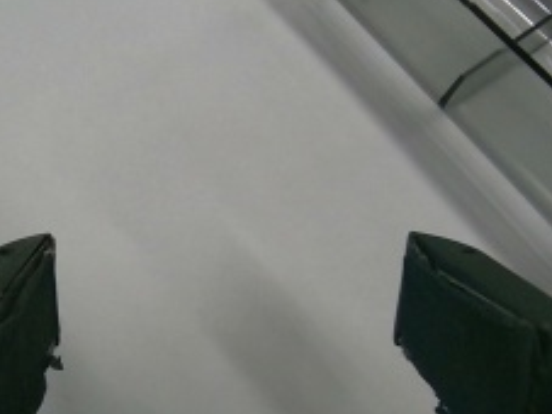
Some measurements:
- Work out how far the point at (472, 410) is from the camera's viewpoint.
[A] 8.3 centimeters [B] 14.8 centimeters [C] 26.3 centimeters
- [A] 8.3 centimeters
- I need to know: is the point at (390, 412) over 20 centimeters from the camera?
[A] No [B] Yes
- [A] No
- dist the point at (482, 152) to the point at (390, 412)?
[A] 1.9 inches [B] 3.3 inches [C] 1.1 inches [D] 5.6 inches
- [B] 3.3 inches
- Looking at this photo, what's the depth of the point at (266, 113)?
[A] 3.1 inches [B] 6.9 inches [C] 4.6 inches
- [B] 6.9 inches
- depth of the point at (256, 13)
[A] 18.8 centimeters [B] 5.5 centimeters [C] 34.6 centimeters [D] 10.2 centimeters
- [A] 18.8 centimeters
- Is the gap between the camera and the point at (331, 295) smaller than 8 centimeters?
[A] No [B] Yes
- [A] No
